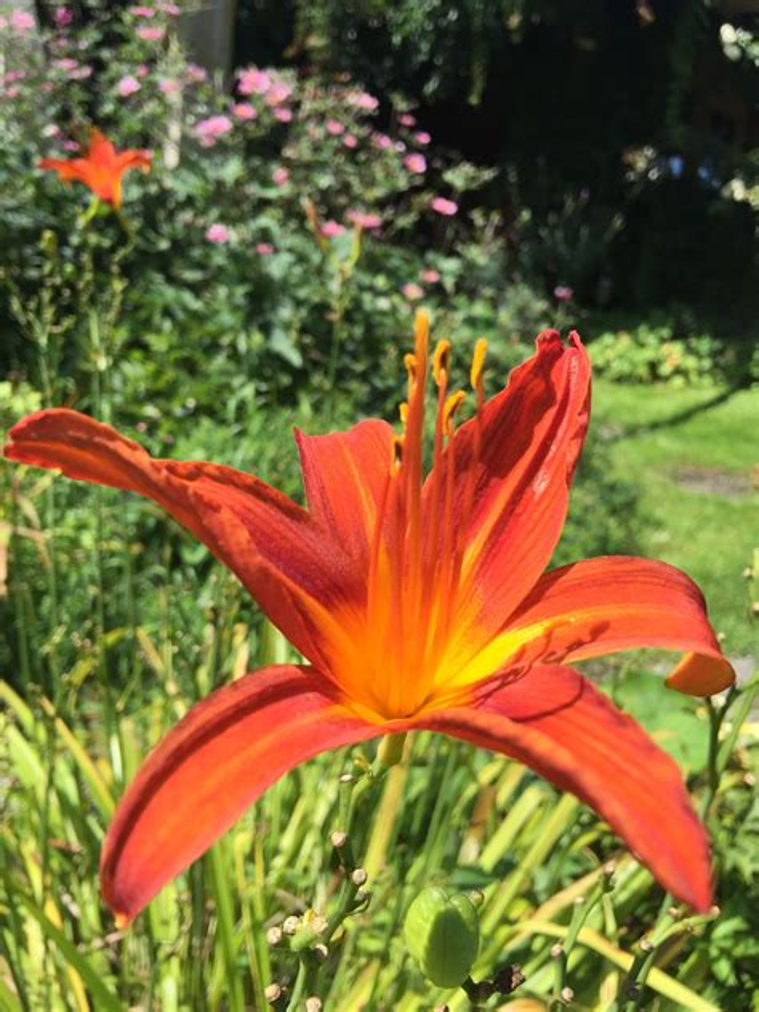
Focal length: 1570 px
Q1. Hey, how wide's the green seed pod in mm? A rough figure will do. Write numbers in words.
A1. fourteen millimetres

Q2. When you look at this picture and think about how far things are from the camera, which would you say is nearer, the lily petal located at (521, 477) or the green seed pod?
A2. the green seed pod

Q3. Would you mind estimating how wide the lily petal located at (521, 477) is in mm? A rough figure will do. Write numbers in words.
A3. twenty-six millimetres

